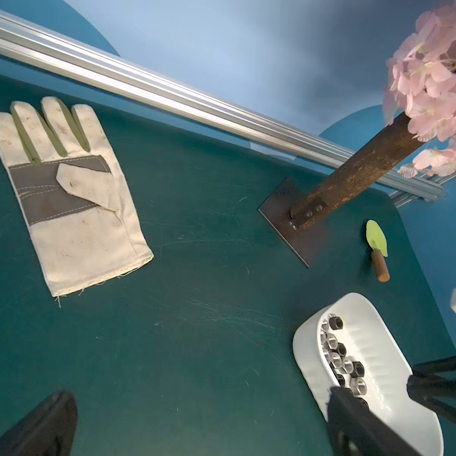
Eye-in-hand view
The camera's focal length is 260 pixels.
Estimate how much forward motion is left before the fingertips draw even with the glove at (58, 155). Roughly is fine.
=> 28 cm
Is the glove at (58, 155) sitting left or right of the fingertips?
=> left
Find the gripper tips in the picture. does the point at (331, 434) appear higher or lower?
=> lower
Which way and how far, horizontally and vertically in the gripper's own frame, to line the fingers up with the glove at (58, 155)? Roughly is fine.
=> left by 19 cm / up by 3 cm
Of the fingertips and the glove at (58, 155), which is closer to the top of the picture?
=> the glove at (58, 155)
